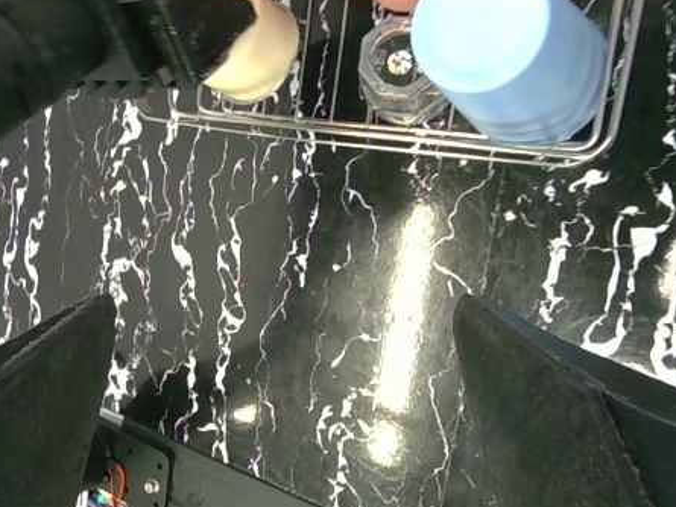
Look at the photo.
Need depth of the light blue cup near (505, 37) from the camera.
Answer: 25.2 centimeters
the depth at the surface at (211, 352)?
Answer: 53.2 centimeters
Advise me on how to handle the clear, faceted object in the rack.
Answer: Grip it gently around its sides and lift it straight up, as it may be breakable and slippery.
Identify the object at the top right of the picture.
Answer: It is a light blue cup, resting in the wire rack.
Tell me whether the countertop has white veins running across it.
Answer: Yes, it does.
